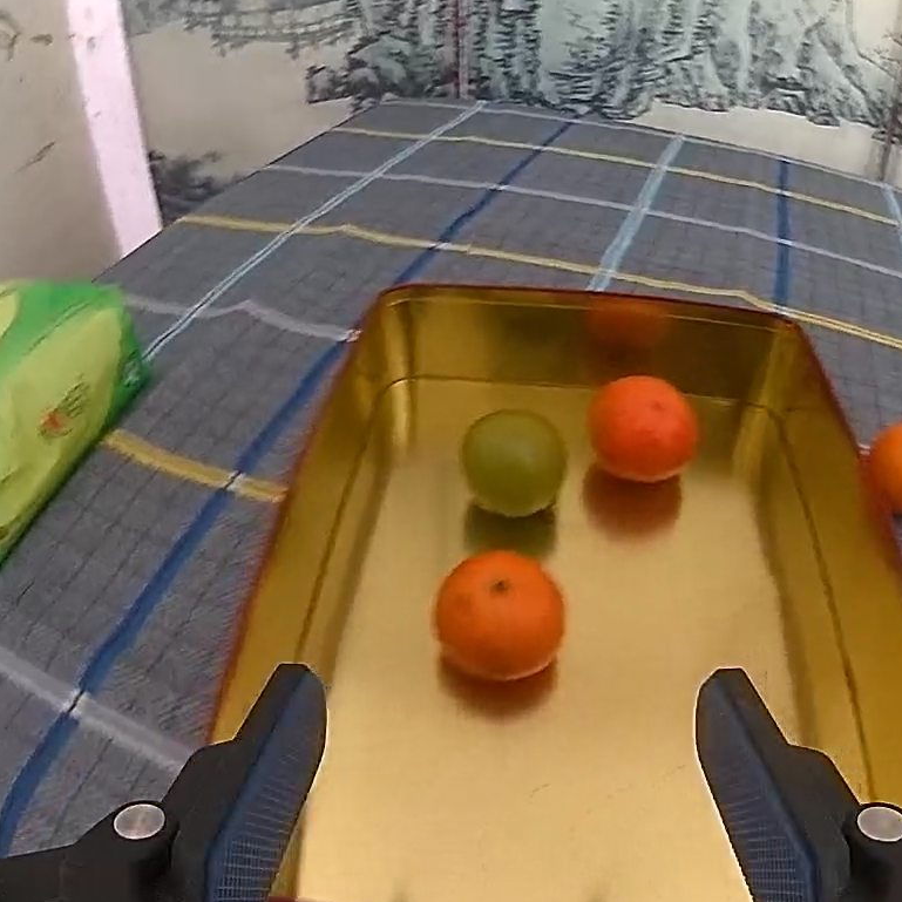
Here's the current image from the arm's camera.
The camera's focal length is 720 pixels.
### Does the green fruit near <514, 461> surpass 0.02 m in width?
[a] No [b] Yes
[b] Yes

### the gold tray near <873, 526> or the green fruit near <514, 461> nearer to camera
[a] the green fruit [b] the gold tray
[b] the gold tray

